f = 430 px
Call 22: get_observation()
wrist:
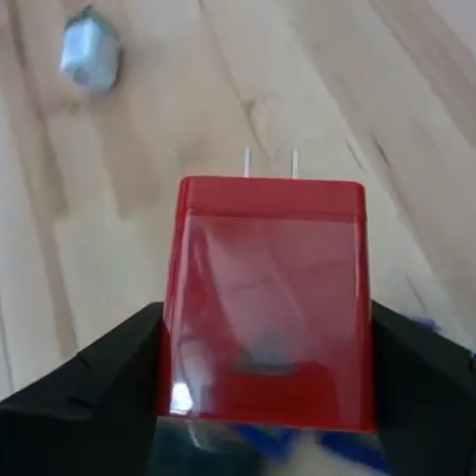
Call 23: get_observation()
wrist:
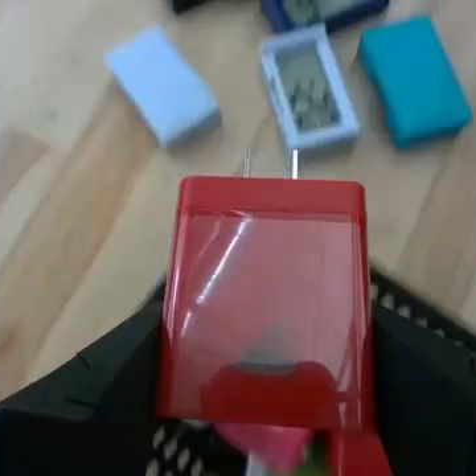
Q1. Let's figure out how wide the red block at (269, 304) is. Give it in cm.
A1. Roughly 4.2 cm.

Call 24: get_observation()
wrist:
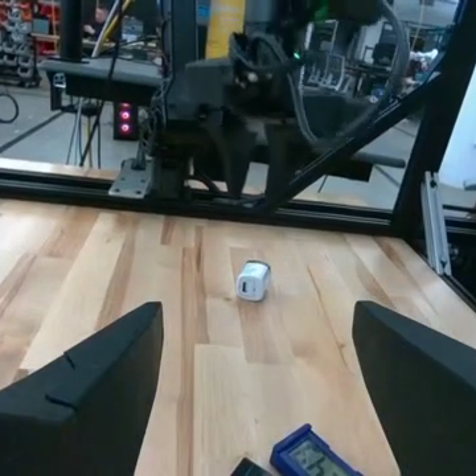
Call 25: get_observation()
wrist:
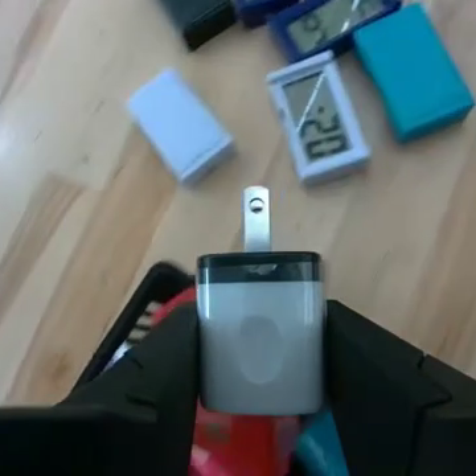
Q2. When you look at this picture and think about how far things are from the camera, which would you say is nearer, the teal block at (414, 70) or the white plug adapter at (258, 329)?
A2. It's the white plug adapter.

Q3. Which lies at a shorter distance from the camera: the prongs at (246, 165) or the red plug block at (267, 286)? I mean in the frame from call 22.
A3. The red plug block, it seems.

